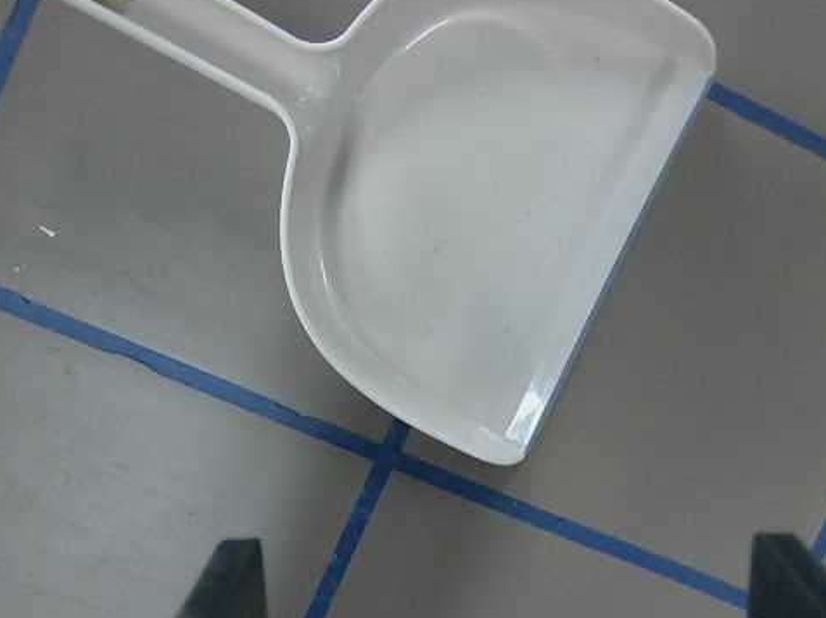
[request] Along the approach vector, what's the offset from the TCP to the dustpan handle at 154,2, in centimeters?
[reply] Around 17.5 centimeters.
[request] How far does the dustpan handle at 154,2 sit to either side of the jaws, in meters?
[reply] Left by 0.126 meters.
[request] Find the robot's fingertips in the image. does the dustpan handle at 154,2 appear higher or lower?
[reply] Higher.
